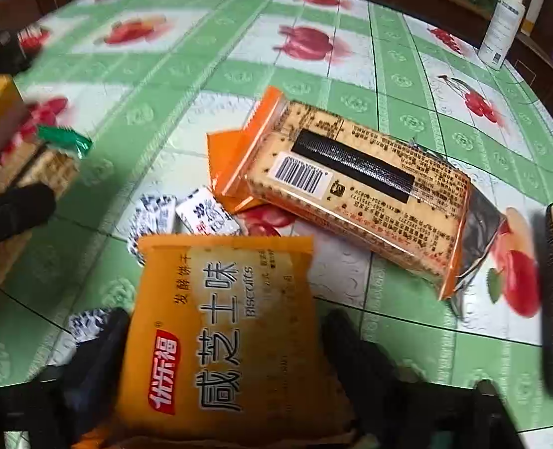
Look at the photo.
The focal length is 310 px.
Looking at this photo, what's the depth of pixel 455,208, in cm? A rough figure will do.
13 cm
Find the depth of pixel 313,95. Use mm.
230 mm
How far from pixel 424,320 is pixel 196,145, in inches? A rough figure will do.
7 in
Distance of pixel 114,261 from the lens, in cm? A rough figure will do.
14 cm
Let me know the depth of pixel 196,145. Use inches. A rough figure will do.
7 in
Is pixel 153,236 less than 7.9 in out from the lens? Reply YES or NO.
YES
